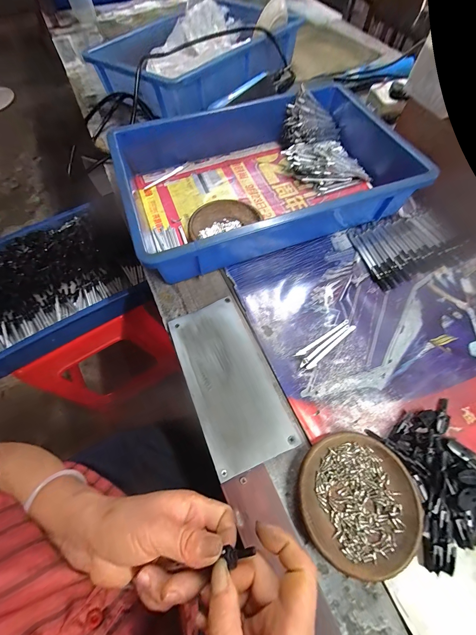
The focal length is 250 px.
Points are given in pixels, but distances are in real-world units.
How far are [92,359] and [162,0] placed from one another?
1.252 m

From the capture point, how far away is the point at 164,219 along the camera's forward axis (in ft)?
1.336

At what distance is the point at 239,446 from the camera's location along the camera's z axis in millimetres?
270

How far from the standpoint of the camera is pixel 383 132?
42.2 centimetres

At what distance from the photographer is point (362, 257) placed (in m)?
0.381

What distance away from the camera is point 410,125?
0.402 meters

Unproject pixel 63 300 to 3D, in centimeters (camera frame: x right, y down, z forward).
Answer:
(-37.0, -3.7, 51.9)

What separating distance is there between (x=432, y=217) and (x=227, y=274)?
355 mm

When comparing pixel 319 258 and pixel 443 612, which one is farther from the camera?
pixel 319 258

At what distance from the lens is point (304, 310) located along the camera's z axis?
347mm

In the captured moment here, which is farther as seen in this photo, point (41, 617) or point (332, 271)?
point (332, 271)

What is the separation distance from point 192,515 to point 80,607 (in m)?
0.129

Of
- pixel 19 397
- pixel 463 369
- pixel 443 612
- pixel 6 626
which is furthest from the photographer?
pixel 19 397

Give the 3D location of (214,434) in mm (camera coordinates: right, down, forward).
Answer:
(-26, 131, 275)

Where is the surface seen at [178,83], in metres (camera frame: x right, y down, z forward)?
(-0.109, -0.424, 0.445)

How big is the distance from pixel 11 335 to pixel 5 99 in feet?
6.417

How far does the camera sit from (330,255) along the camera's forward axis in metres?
0.386

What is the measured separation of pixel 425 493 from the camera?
246mm

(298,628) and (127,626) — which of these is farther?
(127,626)

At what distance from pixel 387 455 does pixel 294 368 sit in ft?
0.424

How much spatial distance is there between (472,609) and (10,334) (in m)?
0.756

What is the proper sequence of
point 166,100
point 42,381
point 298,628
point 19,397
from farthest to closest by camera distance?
point 19,397, point 42,381, point 166,100, point 298,628

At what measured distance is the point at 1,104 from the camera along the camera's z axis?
149.1cm
